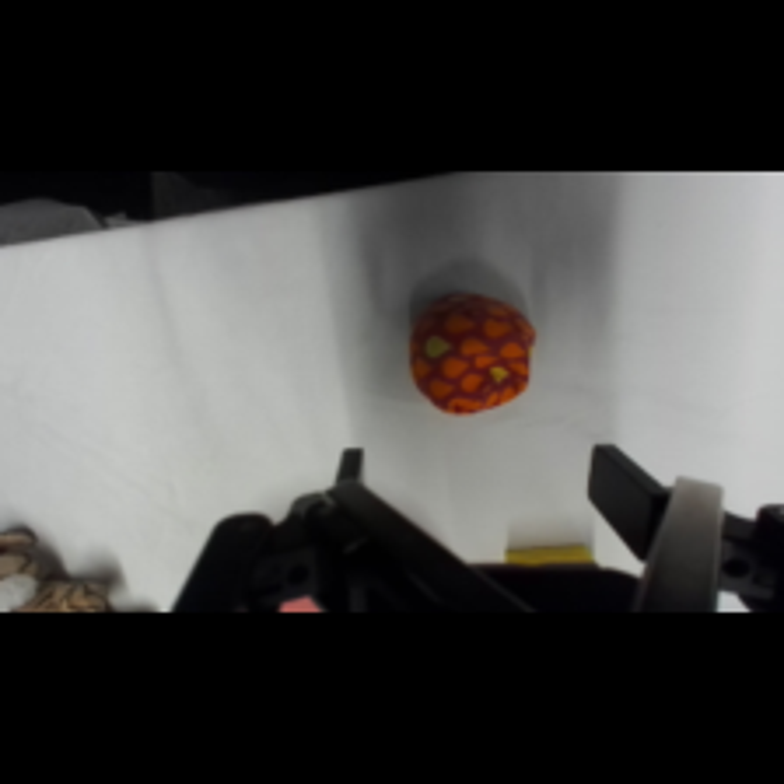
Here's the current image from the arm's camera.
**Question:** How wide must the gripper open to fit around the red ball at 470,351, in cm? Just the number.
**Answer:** 6.1

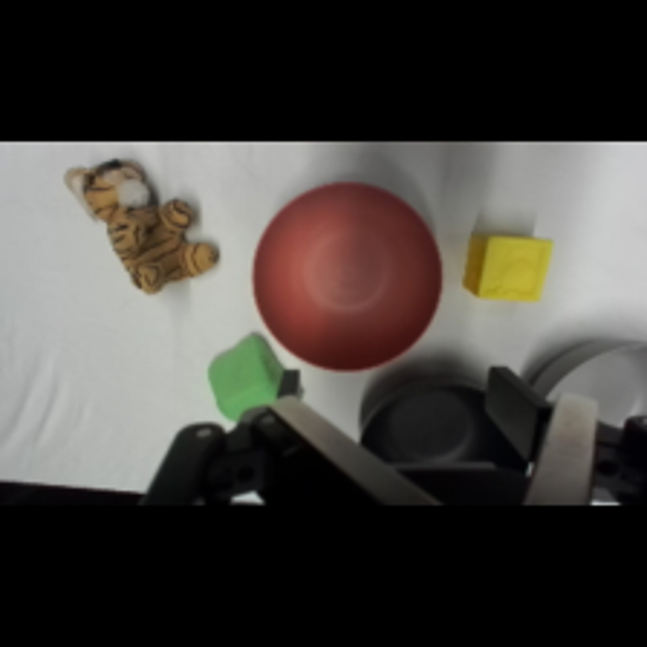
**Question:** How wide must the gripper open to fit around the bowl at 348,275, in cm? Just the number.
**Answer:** 17.6

